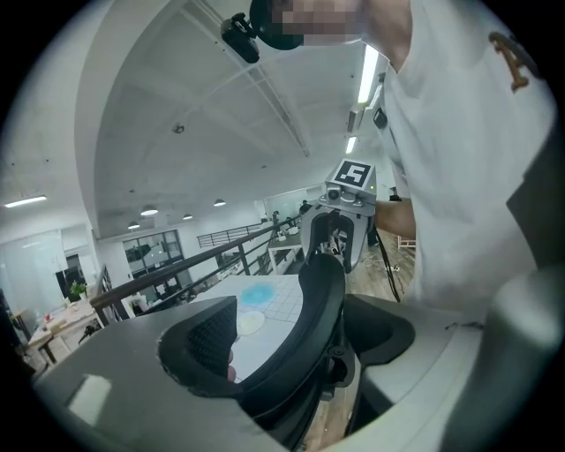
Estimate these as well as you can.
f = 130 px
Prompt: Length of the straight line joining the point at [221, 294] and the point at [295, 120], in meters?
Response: 3.85

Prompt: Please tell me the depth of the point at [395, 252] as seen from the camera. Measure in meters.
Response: 2.39

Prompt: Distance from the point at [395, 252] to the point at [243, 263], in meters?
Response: 3.07

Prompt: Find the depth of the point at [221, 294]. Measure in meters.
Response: 0.95

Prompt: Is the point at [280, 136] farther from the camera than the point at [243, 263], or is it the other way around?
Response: point at [280, 136]

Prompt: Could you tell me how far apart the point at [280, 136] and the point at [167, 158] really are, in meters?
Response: 3.42

